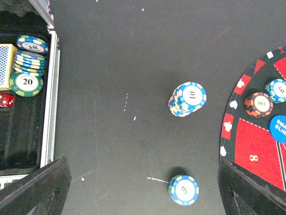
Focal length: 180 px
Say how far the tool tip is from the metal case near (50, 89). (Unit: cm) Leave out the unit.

20.0

